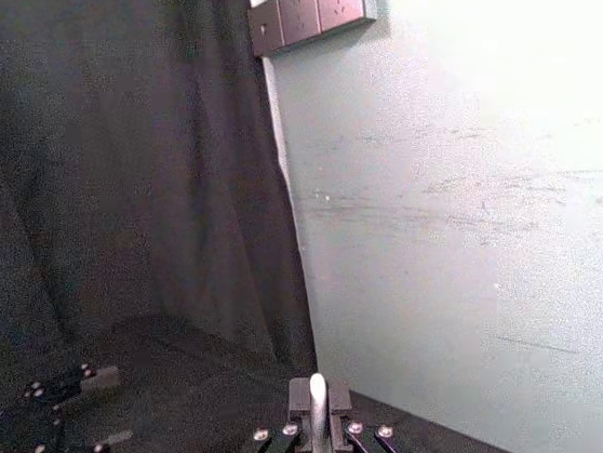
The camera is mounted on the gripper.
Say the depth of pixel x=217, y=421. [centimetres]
~51.1 centimetres.

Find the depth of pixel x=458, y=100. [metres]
~0.651 metres.

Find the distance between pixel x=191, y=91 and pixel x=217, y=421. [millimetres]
~615 millimetres.

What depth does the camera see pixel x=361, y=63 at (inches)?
~29.3 inches.

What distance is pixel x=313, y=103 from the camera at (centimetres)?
~83.5 centimetres.

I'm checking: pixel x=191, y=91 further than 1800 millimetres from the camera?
No.

